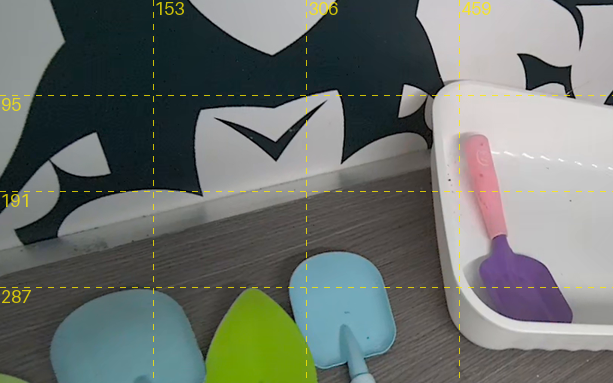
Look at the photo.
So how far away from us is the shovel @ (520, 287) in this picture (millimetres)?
394 mm.
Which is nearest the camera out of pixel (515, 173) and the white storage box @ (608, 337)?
The white storage box @ (608, 337).
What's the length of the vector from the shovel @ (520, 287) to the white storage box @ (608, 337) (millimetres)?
85 mm.
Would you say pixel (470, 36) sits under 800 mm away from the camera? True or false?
True.
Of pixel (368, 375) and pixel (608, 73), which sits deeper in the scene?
Pixel (608, 73).
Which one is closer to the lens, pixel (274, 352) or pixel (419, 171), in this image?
Pixel (274, 352).
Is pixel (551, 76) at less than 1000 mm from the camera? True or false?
True.
